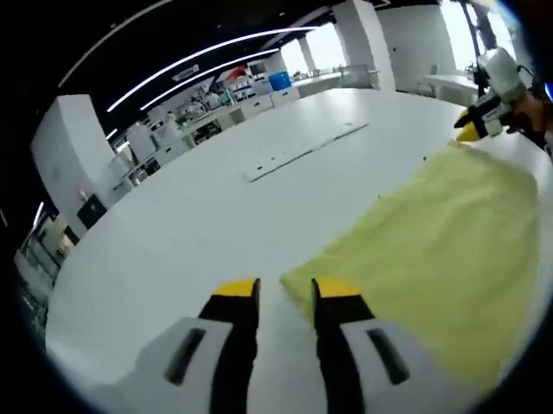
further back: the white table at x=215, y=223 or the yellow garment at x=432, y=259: the white table
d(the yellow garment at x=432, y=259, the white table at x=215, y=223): 263 mm
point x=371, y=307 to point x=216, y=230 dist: 206 mm
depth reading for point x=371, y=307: 104 mm
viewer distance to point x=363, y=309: 77 mm
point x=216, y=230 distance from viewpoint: 236 mm
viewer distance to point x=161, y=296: 167 mm
